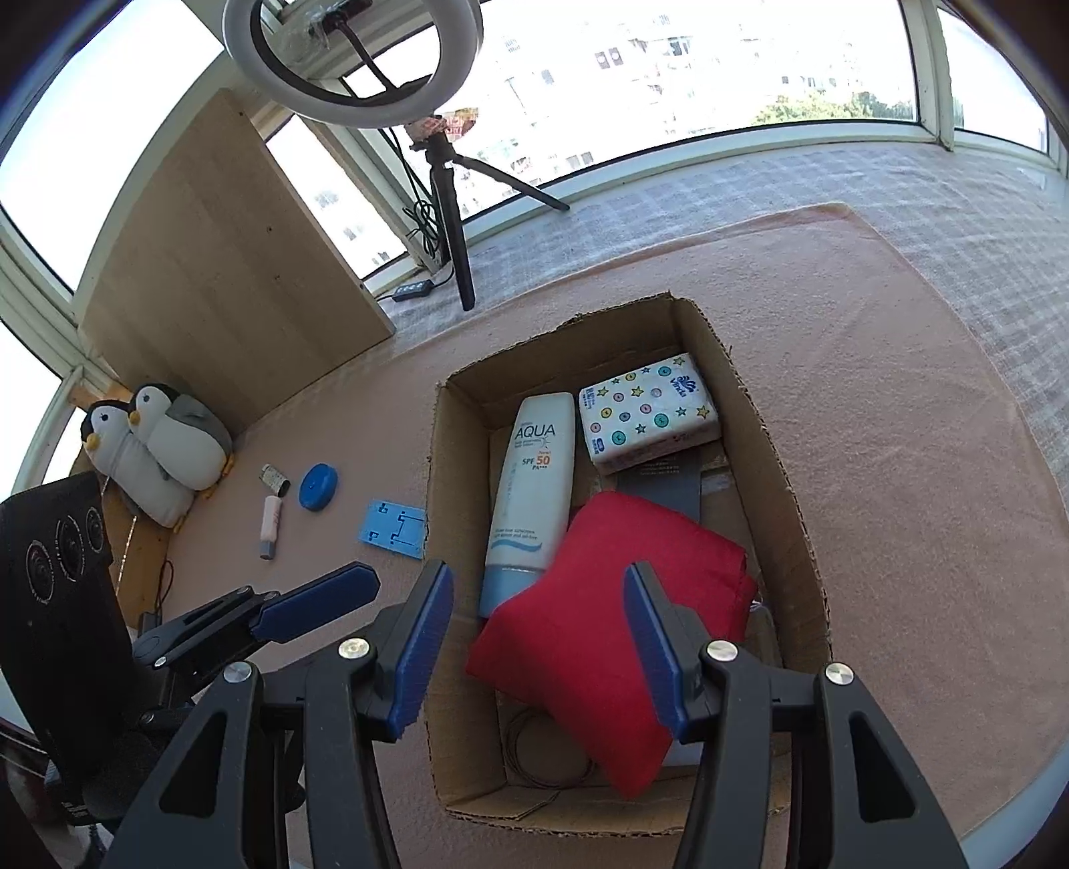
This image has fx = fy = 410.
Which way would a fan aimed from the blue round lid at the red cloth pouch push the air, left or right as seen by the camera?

Right.

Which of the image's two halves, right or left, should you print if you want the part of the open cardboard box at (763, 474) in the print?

Right.

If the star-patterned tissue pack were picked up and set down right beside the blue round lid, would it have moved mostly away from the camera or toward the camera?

Away from the camera.

